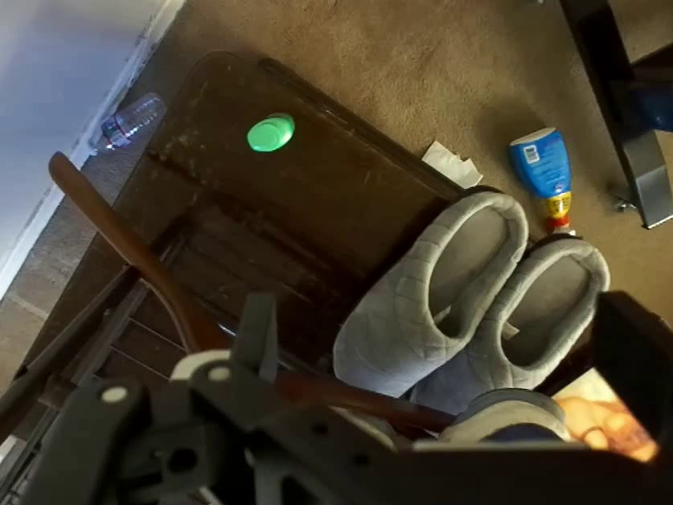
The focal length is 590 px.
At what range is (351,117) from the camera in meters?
1.266

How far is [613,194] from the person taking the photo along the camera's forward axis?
55.42 inches

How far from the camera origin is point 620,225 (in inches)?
56.64

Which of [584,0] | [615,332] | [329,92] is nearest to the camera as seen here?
[615,332]

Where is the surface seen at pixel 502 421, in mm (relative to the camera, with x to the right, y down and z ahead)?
(127, 130, 457)

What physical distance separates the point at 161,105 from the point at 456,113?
2.173ft

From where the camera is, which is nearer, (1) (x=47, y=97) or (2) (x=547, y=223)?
(1) (x=47, y=97)

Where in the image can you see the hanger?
[110,219]

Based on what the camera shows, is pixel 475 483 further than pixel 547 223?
No

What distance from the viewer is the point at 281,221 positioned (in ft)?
1.945

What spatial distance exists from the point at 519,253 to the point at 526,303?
62mm

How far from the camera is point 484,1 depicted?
1264 mm

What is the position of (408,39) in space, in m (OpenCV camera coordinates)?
(0.158, -0.465, 1.282)

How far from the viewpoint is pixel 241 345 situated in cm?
12.5

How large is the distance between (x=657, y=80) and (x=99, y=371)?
3.351ft

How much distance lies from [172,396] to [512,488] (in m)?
0.063

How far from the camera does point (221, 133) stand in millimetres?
564

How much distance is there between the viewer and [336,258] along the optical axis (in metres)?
0.606
